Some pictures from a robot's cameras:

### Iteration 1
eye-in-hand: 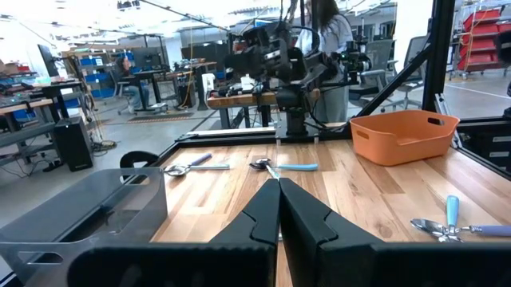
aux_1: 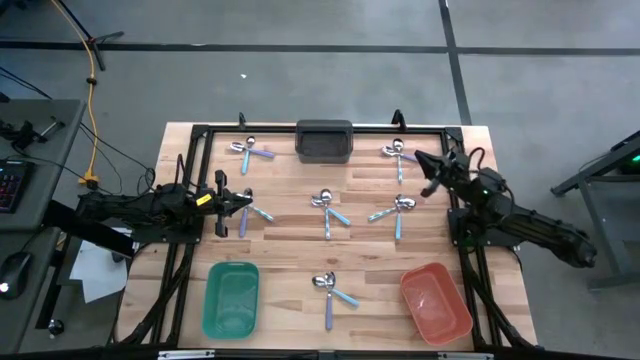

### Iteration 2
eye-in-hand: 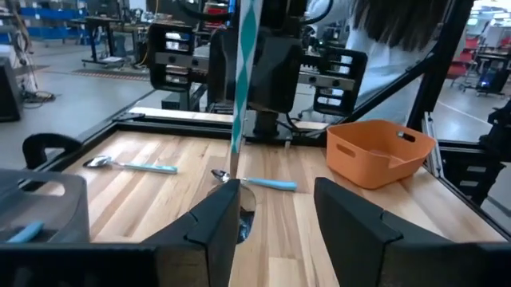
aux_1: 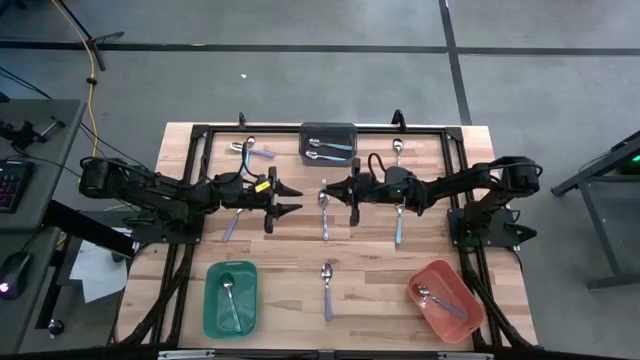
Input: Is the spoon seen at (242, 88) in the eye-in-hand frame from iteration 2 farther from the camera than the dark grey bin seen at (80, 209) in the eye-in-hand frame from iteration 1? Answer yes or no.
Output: no
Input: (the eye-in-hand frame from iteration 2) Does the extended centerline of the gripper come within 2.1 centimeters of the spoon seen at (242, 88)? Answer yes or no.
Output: no
